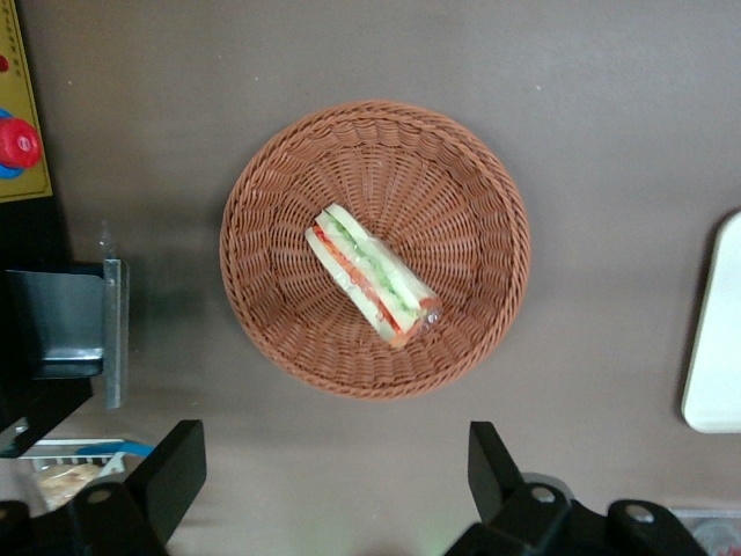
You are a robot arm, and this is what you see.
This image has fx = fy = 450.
Query: What's the grasp width for the sandwich located at (373, 276)? Give it in mm. No need to be exact. Format: JSON
Result: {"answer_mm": 54}
Query: Along the viewing direction, how far away is the tray located at (718, 336)? Give it in mm. No need to be exact. Format: JSON
Result: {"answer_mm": 494}
Query: Estimate the real-world distance between the tray located at (718, 336) and the sandwich located at (373, 276). Give it in mm. No need to be exact. Format: JSON
Result: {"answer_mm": 402}
